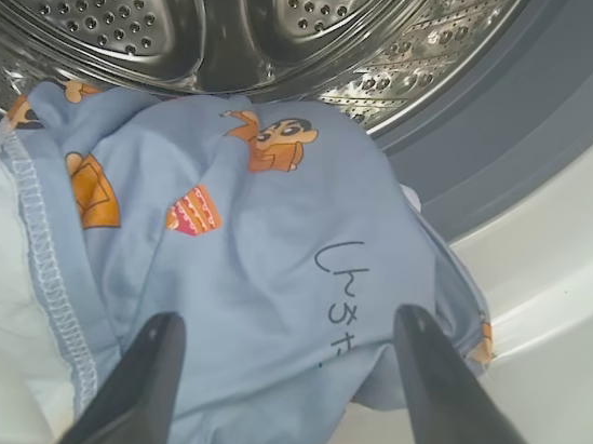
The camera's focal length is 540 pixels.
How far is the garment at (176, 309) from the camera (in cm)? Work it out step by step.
True span ≈ 14.2 cm
Opposite edges: (39, 404), (389, 164)
Span in pixels = √((389 - 39)² + (404 - 164)²) = 424 px
Distance from the camera = focal length · true span / span in pixels = 540 · 14.2 / 424 = 18.1 cm
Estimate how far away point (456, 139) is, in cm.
21.9
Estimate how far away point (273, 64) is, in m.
0.499
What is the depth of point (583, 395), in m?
0.313
